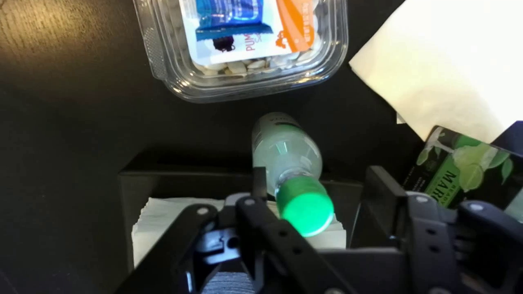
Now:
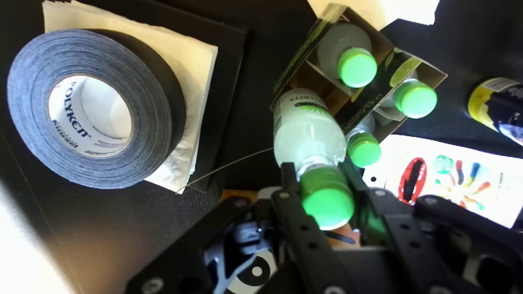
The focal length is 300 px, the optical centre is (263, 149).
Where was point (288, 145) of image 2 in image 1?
moved
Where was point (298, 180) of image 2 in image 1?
moved
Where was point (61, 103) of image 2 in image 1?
out of view
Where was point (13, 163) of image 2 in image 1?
out of view
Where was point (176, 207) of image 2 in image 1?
out of view
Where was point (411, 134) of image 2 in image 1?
out of view
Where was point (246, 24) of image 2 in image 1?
[342, 165]
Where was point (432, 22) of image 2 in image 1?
out of view
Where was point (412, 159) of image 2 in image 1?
out of view
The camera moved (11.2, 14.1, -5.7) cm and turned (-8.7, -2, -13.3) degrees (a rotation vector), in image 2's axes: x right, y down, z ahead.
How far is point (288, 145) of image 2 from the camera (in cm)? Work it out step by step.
Same point in image 1: it moved, so can't triangulate
Estimated depth ~ 19.0 cm
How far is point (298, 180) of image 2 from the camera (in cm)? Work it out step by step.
Same point in image 1: it moved, so can't triangulate
Estimated depth ~ 16.1 cm
